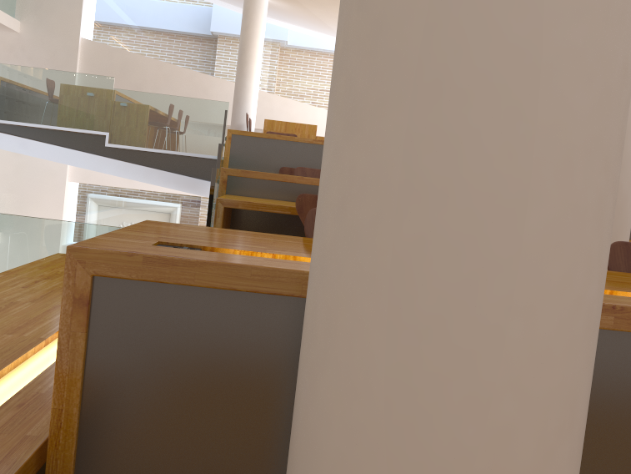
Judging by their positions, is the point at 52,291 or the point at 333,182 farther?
the point at 52,291

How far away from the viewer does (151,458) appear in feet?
4.49

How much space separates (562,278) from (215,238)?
1.01 metres

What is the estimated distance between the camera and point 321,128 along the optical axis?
48.6ft

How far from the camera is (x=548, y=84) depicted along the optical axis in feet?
2.90

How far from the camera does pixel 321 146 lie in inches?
310

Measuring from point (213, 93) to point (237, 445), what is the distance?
1382 centimetres

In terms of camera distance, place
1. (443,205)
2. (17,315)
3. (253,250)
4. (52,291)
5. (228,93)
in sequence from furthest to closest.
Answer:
(228,93) > (52,291) > (17,315) > (253,250) > (443,205)

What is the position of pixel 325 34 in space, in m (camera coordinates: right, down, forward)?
(0.20, -4.10, 14.90)

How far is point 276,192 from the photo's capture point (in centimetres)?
509

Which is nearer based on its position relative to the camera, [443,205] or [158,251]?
[443,205]

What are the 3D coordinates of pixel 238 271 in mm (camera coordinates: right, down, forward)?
(-138, 62, 1336)

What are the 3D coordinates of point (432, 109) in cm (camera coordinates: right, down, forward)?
(14, -16, 90)

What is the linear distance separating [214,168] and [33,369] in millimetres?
2176

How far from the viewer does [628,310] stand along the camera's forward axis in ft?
4.50

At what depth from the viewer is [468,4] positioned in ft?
2.89

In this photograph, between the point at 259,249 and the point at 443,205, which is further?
the point at 259,249

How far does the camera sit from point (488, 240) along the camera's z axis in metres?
0.89

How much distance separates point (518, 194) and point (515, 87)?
0.13 meters

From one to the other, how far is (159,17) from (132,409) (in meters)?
14.5

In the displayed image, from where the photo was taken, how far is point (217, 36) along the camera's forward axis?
1483cm

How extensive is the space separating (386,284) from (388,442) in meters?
0.20

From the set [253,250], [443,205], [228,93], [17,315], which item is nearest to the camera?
[443,205]
